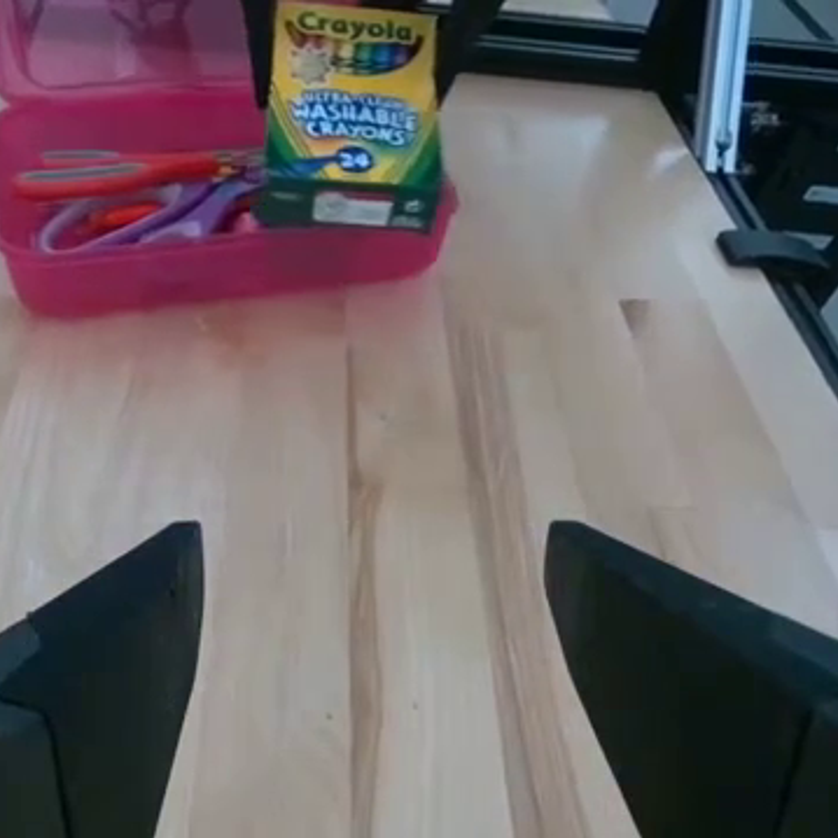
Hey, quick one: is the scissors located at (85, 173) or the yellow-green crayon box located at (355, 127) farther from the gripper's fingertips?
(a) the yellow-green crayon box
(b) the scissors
b
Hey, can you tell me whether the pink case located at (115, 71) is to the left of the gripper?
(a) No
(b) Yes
b
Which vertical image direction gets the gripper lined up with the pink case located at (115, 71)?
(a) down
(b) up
b
